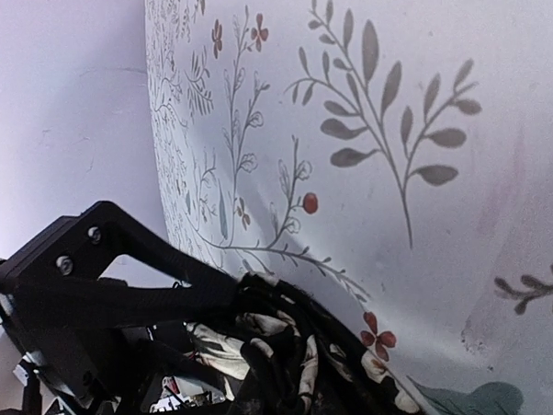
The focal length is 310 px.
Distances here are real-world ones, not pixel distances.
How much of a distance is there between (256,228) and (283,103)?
56mm

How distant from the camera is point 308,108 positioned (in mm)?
75

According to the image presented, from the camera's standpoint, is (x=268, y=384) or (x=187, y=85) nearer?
(x=268, y=384)

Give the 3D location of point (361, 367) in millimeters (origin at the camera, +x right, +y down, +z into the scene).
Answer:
(21, 40, 70)

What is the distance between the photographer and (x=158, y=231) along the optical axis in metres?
0.626

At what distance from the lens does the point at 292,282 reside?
10.5cm

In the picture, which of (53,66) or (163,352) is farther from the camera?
(53,66)

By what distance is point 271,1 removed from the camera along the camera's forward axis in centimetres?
7.7

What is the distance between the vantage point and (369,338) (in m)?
0.070

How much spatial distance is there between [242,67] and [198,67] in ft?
0.219

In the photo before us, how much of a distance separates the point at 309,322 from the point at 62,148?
58.2 centimetres

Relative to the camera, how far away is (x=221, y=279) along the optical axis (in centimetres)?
10.7

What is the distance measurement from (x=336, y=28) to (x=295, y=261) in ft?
0.228

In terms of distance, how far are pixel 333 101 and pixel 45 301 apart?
0.339 ft

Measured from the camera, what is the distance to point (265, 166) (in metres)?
0.105

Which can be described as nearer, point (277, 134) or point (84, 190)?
point (277, 134)

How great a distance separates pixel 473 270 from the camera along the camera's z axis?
42 millimetres

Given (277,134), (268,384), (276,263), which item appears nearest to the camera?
(268,384)

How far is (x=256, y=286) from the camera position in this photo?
0.356 feet

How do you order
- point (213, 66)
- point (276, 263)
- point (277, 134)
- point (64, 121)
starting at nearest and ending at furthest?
point (277, 134)
point (276, 263)
point (213, 66)
point (64, 121)

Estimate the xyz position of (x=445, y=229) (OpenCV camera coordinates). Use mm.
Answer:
(27, 4, 46)

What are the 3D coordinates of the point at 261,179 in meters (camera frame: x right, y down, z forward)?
(-0.005, -0.010, 0.110)

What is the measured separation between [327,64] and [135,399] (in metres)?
0.172
